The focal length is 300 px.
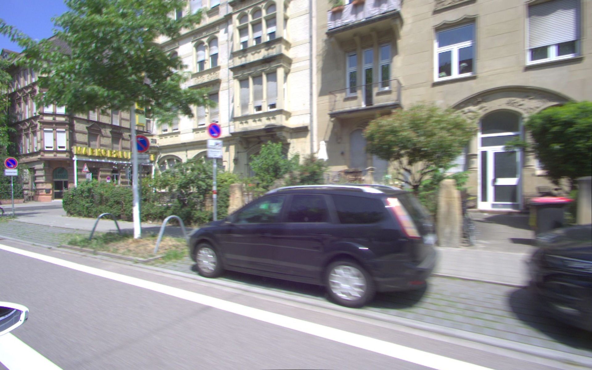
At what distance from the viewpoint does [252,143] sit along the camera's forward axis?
57.7ft

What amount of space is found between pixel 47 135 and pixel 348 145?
34.4 metres

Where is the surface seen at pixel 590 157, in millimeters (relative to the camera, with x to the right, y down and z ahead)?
(7095, -779, 7293)

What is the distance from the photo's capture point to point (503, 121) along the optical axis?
38.5 ft

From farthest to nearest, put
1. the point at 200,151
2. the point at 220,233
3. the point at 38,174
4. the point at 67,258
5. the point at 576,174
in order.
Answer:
the point at 38,174, the point at 200,151, the point at 576,174, the point at 67,258, the point at 220,233

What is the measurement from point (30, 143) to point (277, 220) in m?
44.3

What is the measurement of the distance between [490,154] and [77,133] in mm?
39719

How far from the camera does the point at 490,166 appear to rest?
39.3 feet

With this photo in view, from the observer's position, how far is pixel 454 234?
6.99 metres

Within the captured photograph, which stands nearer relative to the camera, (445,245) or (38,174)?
(445,245)

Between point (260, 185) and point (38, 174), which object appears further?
point (38, 174)

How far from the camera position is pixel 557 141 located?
791 centimetres

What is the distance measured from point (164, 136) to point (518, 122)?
20.9 metres

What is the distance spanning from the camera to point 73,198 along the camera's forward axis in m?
17.1

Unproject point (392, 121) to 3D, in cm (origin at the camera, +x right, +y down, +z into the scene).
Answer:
(257, -177, 808)

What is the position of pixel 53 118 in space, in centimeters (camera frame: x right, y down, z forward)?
(-2584, -740, 3216)

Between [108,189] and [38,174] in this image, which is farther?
[38,174]

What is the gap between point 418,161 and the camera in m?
8.29

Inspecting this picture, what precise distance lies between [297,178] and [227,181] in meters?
2.98

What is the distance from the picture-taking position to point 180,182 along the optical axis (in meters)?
12.2

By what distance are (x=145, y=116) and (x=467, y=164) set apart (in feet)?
38.8

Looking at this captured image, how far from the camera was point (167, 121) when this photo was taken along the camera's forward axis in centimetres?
721

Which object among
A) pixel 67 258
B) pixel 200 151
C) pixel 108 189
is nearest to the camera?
pixel 67 258
